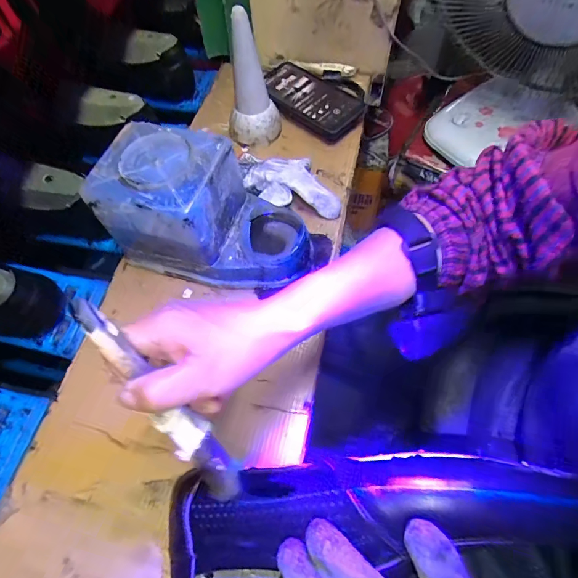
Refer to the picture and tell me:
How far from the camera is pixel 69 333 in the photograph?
414 mm

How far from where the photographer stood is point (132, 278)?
0.408 meters

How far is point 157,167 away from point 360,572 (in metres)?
0.326

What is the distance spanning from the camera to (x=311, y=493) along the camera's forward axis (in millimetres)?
223

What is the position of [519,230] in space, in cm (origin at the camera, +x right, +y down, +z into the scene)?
(16.0, -4.1, 25.7)

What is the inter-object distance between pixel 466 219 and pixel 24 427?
43.9cm

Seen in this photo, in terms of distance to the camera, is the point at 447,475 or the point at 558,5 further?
the point at 558,5

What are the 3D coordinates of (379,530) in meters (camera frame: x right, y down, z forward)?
(0.050, 0.133, 0.205)

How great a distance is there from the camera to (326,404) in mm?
584

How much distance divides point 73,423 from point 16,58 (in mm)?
666

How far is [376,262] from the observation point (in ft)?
0.922

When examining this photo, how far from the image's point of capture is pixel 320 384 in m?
0.591

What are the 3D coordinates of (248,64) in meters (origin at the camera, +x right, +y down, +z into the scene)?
(-0.046, -0.255, 0.422)

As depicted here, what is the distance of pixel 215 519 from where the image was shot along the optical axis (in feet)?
0.781

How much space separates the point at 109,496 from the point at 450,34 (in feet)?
2.458

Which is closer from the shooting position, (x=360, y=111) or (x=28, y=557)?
(x=28, y=557)

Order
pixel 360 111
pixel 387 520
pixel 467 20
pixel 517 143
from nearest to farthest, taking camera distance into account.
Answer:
1. pixel 387 520
2. pixel 517 143
3. pixel 360 111
4. pixel 467 20

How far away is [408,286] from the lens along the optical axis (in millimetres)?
281

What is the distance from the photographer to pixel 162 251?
37.2 cm

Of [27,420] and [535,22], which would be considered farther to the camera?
[535,22]

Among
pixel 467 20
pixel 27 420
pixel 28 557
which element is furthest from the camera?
pixel 467 20

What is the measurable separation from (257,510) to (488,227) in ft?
0.834

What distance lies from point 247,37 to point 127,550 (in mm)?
497
